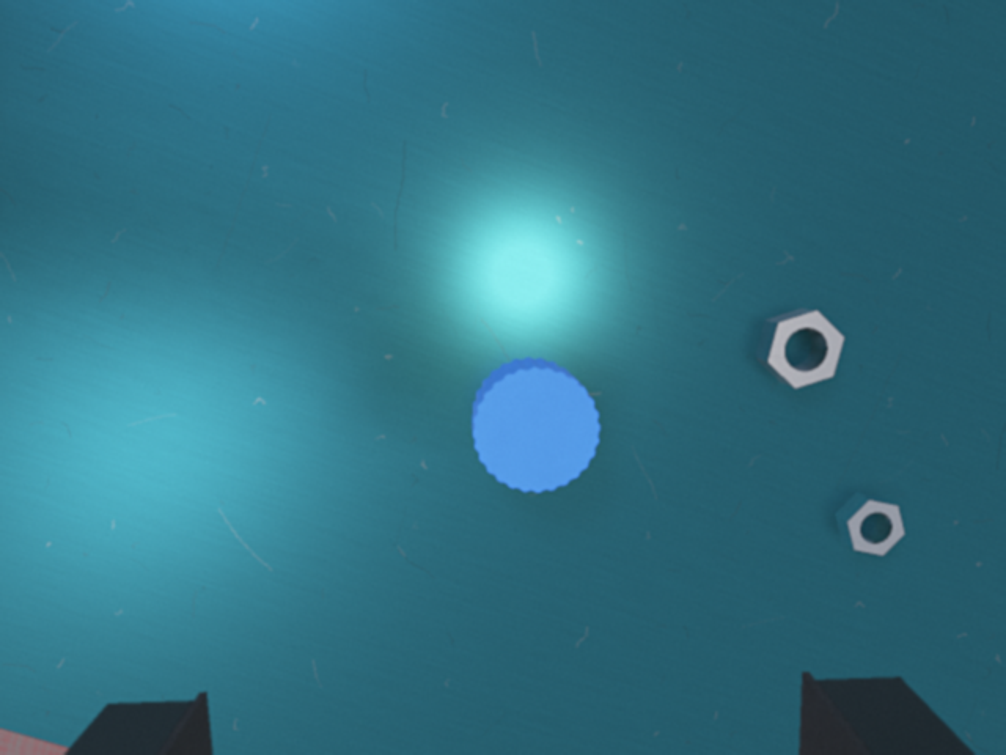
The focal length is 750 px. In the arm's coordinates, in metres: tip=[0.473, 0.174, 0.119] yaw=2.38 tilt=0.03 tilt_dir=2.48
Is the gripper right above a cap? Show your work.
Cap: pixel (535, 425)
Going straight down, the gripper lands at: (485, 482)
Offset right in the image ≈ 0.012 m
Offset up in the image ≈ 0.018 m
Image right, in the arm's axes = (cos(yaw), sin(yaw)) = (cos(2.38), sin(2.38)) = (-0.724, 0.690)
Image up, in the arm's axes = (-sin(yaw), cos(yaw)) = (-0.690, -0.724)
Move = offset right · image right + offset up · image up = 0.012 · (-0.724, 0.690) + 0.018 · (-0.690, -0.724) = (-0.021, -0.005) m
Goal = tip + move = (0.473, 0.174) + (-0.021, -0.005) = (0.452, 0.169) m
Length of the move = √((-0.021)² + (-0.005)²) = 0.022 m
Lined up (within 0.02 m)? 0.022 ≥ 0.02, so no
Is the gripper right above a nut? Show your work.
Nut: pixel (818, 354)
Going straight down, the gripper lands at: (485, 482)
Offset right in the image ≈ 0.081 m
Offset up in the image ≈ 0.029 m
Image right, in the arm's axes = (cos(yaw), sin(yaw)) = (cos(2.38), sin(2.38)) = (-0.724, 0.690)
Image up, in the arm's axes = (-sin(yaw), cos(yaw)) = (-0.690, -0.724)
Move = offset right · image right + offset up · image up = 0.081 · (-0.724, 0.690) + 0.029 · (-0.690, -0.724) = (-0.079, 0.035) m
Goal = tip + move = (0.473, 0.174) + (-0.079, 0.035) = (0.394, 0.209) m
Length of the move = √((-0.079)² + 0.035²) = 0.086 m
Lined up (within 0.02 m)? 0.086 ≥ 0.02, so no
